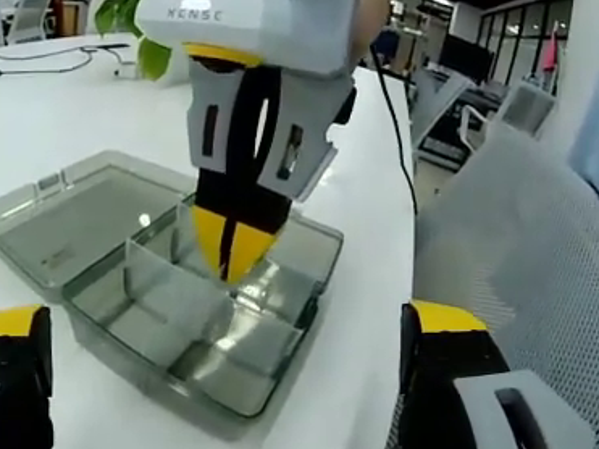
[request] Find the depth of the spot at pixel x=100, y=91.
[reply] 49.5 cm
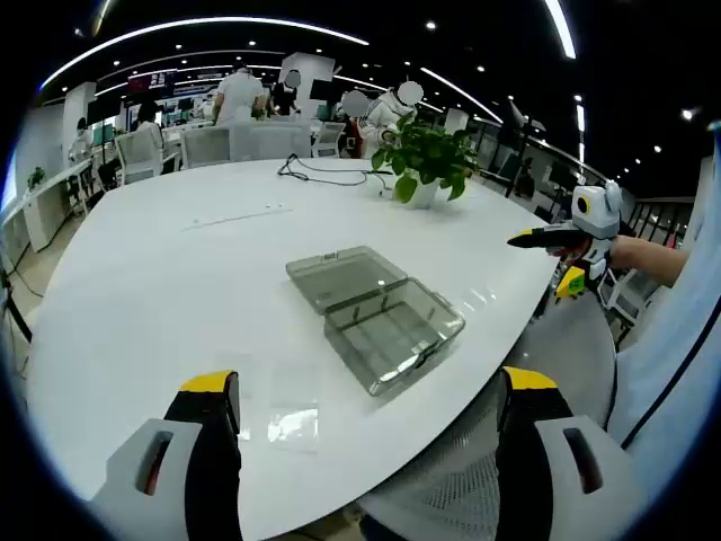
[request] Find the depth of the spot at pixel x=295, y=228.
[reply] 50.7 cm
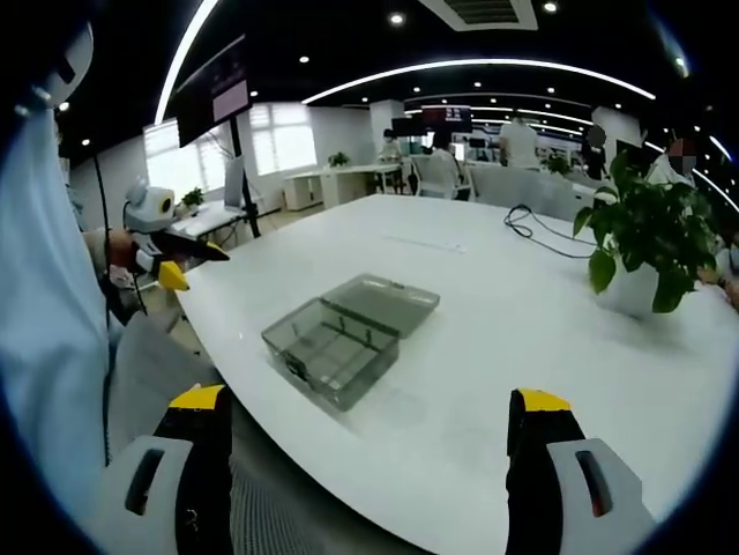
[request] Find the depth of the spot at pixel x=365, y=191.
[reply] 429.8 cm
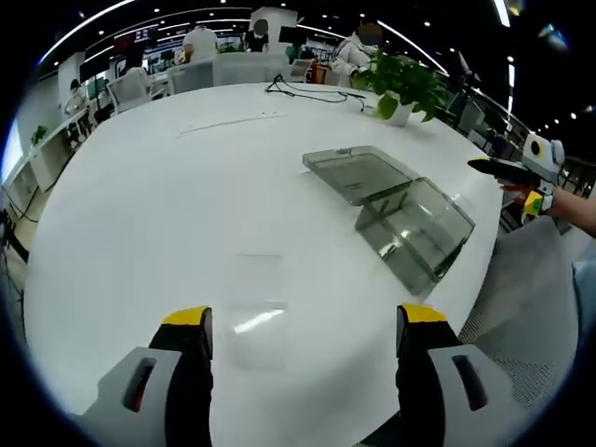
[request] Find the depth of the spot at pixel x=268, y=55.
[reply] 82.4 cm
